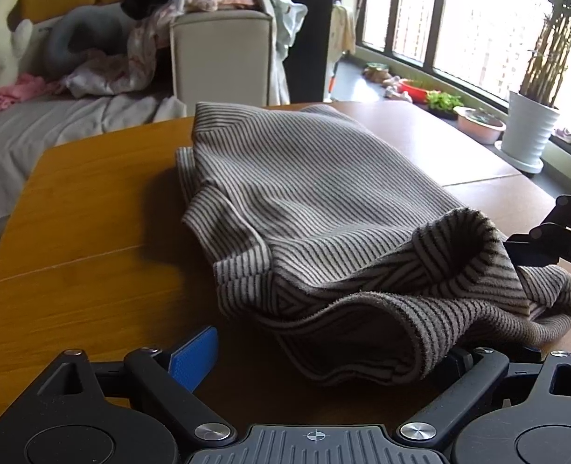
Which is the more distant of the surface at <371, 287> and the surface at <361, 94>? -> The surface at <361, 94>.
What's the distance from my viewpoint to the surface at <177, 218>? Roughly is fine. -> Approx. 27 centimeters.
Say which is nearer to the lens: the surface at <80, 122> or the surface at <568, 116>. -> The surface at <80, 122>.
